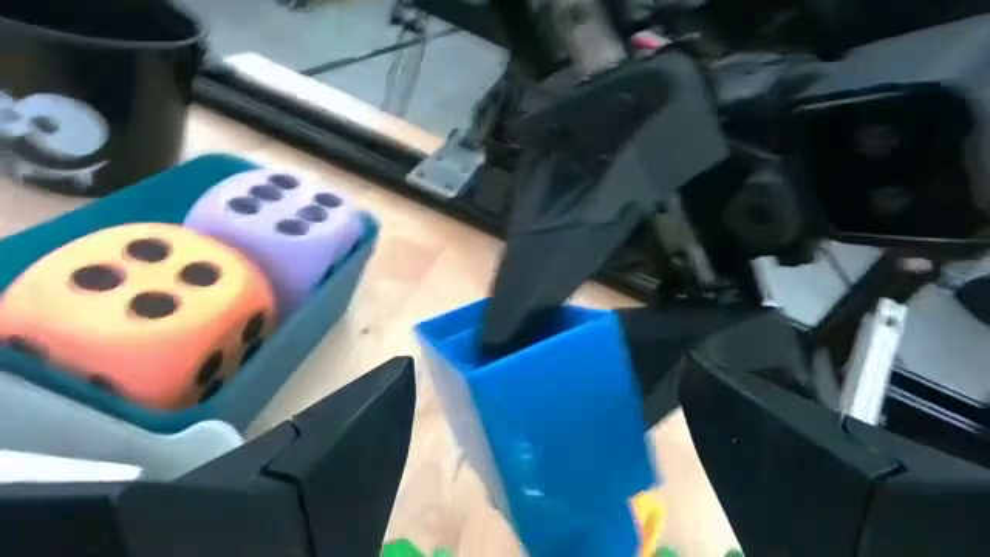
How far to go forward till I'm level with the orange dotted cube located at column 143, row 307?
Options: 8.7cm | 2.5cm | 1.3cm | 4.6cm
8.7cm
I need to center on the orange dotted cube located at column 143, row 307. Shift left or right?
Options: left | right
left
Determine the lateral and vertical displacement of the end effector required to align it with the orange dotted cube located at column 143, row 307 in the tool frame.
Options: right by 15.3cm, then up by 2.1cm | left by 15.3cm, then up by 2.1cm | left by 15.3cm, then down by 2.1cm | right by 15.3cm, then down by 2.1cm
left by 15.3cm, then down by 2.1cm
